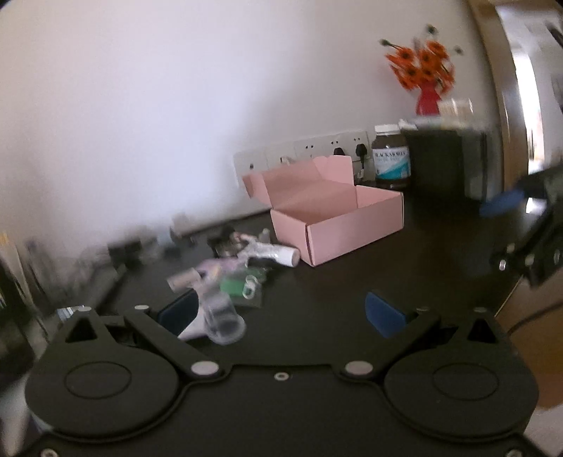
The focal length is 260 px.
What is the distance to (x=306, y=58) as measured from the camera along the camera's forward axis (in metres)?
0.640

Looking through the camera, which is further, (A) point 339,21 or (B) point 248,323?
(A) point 339,21

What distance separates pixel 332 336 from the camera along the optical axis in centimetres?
20.8

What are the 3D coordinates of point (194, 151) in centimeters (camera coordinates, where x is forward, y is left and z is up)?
(58.2, 20.6, 18.4)

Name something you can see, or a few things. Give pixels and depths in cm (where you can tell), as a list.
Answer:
- red vase [428,103]: 67.9 cm
- pink box [338,218]: 33.3 cm
- clear cup [225,318]

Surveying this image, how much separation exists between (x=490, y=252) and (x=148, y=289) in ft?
1.575

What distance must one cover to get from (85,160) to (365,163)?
0.781 meters

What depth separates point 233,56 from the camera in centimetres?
56.5

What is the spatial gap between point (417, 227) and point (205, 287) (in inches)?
12.95

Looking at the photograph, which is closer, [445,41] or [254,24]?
[254,24]

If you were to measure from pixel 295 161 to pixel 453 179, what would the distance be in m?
0.409

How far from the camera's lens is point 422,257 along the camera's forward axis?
0.297 m

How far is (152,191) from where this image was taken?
56.0 cm

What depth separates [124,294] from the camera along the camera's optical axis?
0.343 meters

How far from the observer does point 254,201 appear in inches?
26.12

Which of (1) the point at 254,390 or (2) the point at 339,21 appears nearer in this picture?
(1) the point at 254,390

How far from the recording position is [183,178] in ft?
1.917

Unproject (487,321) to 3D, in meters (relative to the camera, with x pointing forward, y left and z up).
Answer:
(0.069, -0.074, -0.033)
